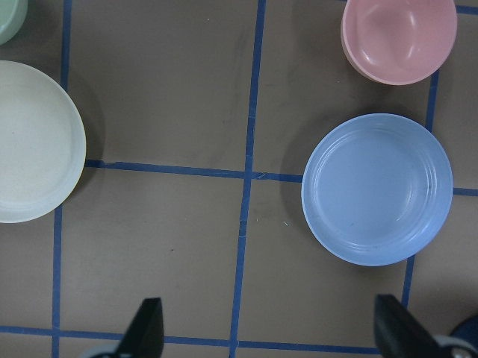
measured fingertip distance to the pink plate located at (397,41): 0.422 meters.
